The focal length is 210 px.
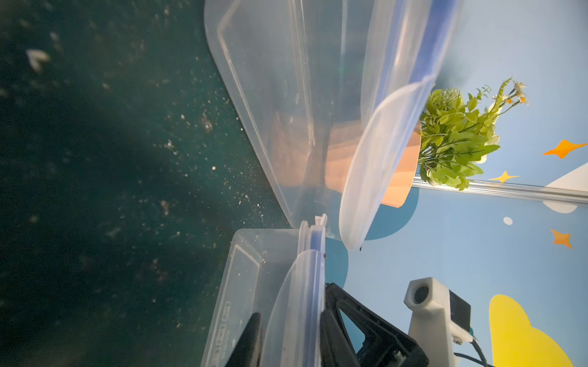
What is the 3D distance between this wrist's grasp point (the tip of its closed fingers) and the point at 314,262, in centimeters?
2.5

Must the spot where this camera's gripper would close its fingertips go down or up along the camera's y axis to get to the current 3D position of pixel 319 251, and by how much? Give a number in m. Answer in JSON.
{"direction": "up", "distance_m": 0.026}

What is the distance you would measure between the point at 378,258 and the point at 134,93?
72.8 cm

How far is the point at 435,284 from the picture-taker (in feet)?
0.628

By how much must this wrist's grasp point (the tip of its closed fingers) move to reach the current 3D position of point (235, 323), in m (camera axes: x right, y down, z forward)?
(-0.032, 0.017, 0.025)

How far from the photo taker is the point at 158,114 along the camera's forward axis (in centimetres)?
6.7

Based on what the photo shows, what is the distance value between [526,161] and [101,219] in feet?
3.113

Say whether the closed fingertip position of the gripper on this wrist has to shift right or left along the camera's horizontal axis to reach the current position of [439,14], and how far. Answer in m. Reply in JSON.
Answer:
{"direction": "right", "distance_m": 0.038}

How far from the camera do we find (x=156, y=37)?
0.205 ft

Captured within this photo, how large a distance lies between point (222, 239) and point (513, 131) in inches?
31.45

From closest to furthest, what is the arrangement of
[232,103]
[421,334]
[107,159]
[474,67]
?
[107,159] → [232,103] → [421,334] → [474,67]

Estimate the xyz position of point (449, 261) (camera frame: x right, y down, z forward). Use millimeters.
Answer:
(503, 184, 650)

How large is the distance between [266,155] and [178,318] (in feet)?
0.346

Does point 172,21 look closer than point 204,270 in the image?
Yes

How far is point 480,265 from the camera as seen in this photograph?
2.091 feet

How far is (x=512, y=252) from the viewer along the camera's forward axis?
0.644 m

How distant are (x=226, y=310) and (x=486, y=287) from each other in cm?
81.6

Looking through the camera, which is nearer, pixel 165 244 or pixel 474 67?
pixel 165 244

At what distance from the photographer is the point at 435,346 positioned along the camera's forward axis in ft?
0.559

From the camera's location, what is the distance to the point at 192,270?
0.096m

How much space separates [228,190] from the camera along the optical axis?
11.3 centimetres

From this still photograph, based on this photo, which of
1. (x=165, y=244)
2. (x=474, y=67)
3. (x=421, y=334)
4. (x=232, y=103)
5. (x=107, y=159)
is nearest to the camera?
(x=107, y=159)

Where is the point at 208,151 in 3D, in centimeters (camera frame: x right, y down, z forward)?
(-3.7, -2.0, 9.2)

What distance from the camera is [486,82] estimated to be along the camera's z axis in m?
0.475

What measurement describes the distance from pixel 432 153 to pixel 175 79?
52.0 centimetres

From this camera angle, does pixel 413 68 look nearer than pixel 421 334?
Yes

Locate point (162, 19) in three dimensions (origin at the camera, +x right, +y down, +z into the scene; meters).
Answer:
(-0.039, -0.052, 0.063)
